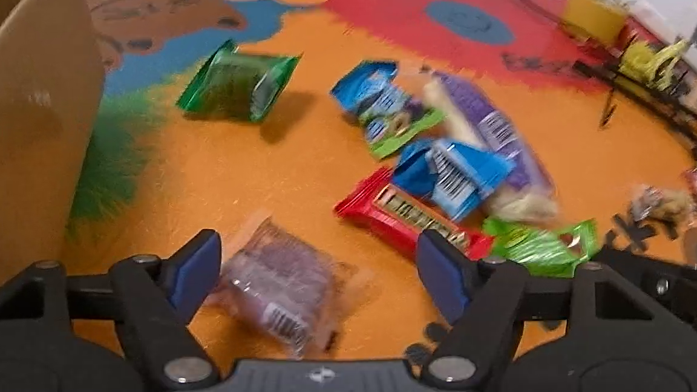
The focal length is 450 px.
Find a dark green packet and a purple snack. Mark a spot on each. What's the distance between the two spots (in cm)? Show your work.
Dark green packet: at (238, 89), depth ≈ 24.1 cm
Purple snack: at (280, 280), depth ≈ 15.7 cm
Offset across the image ≈ 8.2 cm
Depth offset = 24.1 - 15.7 = 8.4 cm
Straight-line distance = √(offset across the image² + depth offset²) = √(8.2² + 8.4²) = 11.7 cm
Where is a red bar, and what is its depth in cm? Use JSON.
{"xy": [410, 213], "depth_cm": 19.8}
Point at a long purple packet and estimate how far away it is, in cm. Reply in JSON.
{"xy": [483, 132], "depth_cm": 23.9}
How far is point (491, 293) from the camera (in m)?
0.084
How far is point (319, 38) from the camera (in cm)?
34.3
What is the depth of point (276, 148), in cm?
24.4
